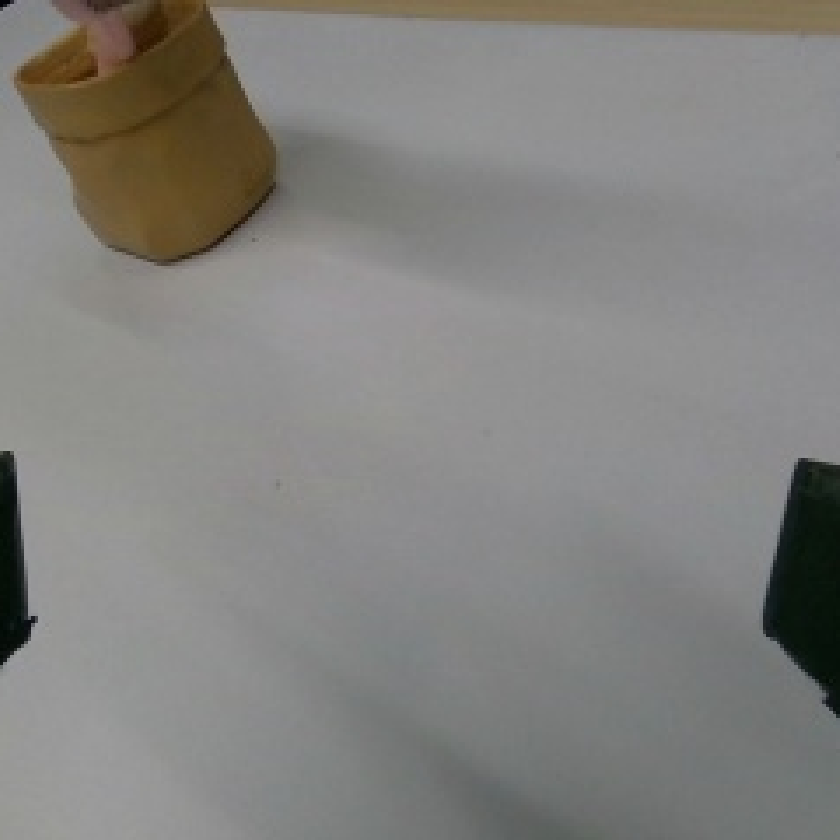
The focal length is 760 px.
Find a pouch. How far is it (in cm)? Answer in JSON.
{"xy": [148, 148], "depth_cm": 27.4}
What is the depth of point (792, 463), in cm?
18.4
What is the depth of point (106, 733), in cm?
18.2
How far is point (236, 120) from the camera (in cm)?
29.4
